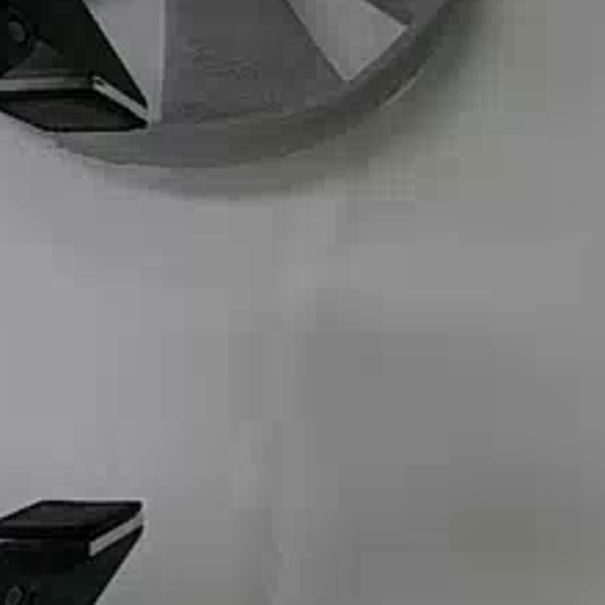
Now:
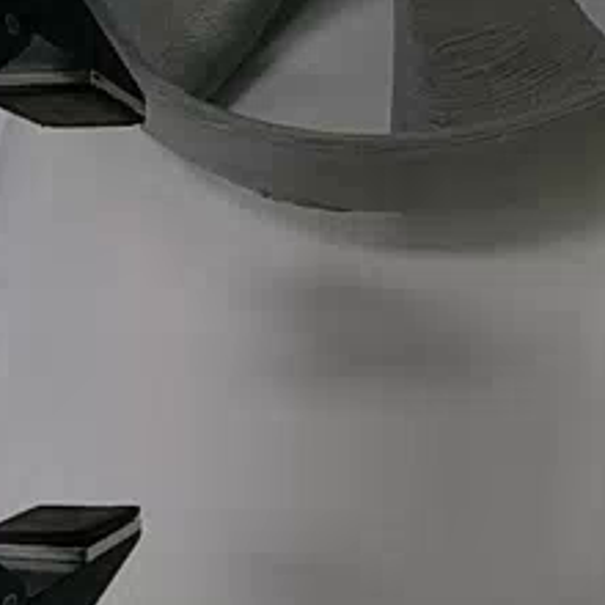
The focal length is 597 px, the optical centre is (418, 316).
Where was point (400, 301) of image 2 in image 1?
[164, 235]
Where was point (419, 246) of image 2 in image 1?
[180, 196]
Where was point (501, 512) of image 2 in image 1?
[232, 379]
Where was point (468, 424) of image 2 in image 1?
[212, 322]
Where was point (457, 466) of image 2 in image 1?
[203, 349]
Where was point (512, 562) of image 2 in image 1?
[237, 409]
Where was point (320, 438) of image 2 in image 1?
[103, 330]
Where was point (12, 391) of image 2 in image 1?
out of view
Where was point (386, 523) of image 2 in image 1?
[152, 387]
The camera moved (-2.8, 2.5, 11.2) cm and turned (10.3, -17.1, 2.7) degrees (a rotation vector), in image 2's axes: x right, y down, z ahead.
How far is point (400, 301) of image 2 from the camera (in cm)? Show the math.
Same point in image 1: (164, 235)
Lens distortion: small
Without the rotation = (164, 235) rotated by (-10.3, 17.1, -2.7) degrees = (356, 353)
Disparity in y = 353 - 301 = 52 px
Pixels from centre = 353 - 316 = 37 px
Depth = (focal length * move down - pixels from centre * move ahead) / disparity = (597 * 2.5 - 37 * 11.2) / 52 = (1492.5 - 414.4) / 52 = 1078.1 / 52 = 20.7 cm
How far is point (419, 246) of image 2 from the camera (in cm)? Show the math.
Same point in image 1: (180, 196)
Lens distortion: small
Without the rotation = (180, 196) rotated by (-10.3, 17.1, -2.7) degrees = (370, 316)
Disparity in y = 316 - 246 = 70 px
Pixels from centre = 316 - 316 = 0 px
Depth = (focal length * move down - pixels from centre * move ahead) / disparity = (597 * 2.5 - 0 * 11.2) / 70 = (1492.5 - 0) / 70 = 1492.5 / 70 = 21.3 cm
